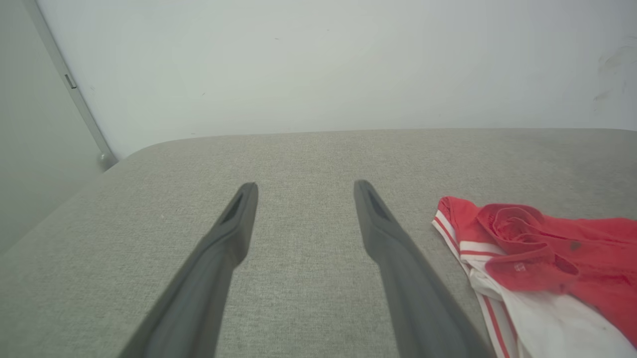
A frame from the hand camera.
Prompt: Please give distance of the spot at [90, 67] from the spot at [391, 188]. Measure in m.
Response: 0.815 m

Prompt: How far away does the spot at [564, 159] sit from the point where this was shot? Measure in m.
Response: 0.343 m

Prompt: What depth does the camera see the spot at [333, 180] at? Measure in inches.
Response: 12.6 in

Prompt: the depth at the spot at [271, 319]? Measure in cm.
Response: 18.1 cm

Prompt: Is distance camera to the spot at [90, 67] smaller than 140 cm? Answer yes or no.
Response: Yes

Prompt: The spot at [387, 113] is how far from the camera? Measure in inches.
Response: 25.4 in

